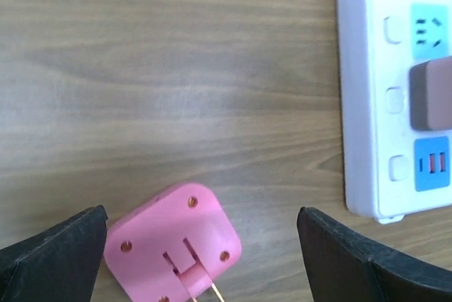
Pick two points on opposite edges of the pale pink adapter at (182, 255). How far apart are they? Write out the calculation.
Actual span ~ 6.4 cm
Edges: (127, 292), (231, 224)
Apparent span = sqrt((231 - 127)**2 + (292 - 224)**2) = 124 px
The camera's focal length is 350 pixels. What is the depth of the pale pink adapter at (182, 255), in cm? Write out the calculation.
Distance = focal length * actual span / apparent span = 350 * 6.4 / 124 = 18.1 cm
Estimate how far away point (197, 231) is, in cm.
18.5
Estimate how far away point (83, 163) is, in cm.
17.7
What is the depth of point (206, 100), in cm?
20.0
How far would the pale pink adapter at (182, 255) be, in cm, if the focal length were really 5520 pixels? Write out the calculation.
Distance = focal length * actual span / apparent span = 5520 * 6.4 / 124 = 284.9 cm
